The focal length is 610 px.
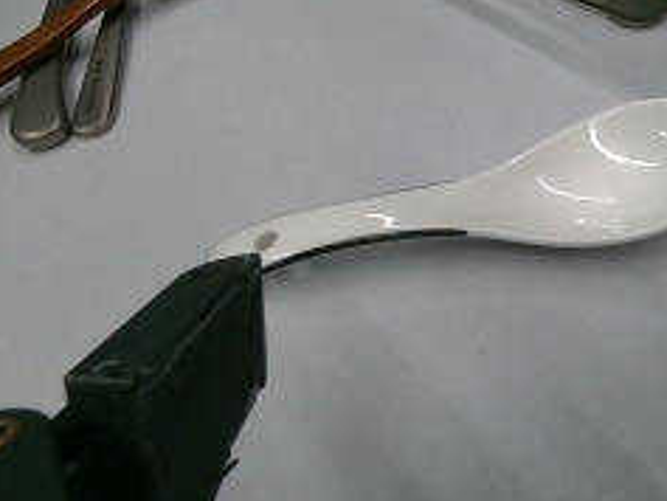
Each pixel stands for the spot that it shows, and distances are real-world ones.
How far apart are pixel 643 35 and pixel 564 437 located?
146mm

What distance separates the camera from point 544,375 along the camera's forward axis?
128 mm

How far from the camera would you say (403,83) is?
202 mm

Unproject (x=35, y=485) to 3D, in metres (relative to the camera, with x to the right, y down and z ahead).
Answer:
(-0.024, 0.020, 0.056)

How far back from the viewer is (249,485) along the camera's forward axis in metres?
0.129

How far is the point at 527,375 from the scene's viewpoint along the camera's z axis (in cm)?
12.9

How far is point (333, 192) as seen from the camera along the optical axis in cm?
17.6

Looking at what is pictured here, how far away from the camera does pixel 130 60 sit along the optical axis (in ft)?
0.797

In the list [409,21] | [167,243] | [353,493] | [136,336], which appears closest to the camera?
[136,336]

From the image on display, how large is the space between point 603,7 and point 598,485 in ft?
0.541

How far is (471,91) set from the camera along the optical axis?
19.2cm

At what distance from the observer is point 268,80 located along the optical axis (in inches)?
8.57

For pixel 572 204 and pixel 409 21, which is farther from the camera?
pixel 409 21

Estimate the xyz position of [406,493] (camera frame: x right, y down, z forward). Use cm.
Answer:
(1.5, 4.8, 12.0)

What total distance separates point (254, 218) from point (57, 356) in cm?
5.9

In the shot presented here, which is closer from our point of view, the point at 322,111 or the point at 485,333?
the point at 485,333

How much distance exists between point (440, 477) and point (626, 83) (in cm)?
13.5

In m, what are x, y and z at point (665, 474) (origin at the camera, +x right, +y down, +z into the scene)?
(0.063, 0.043, 0.109)

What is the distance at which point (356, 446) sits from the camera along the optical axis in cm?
12.8

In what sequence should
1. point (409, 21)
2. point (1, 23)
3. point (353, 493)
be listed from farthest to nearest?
1. point (1, 23)
2. point (409, 21)
3. point (353, 493)

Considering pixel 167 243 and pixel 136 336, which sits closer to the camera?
pixel 136 336

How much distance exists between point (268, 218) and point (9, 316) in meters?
0.070
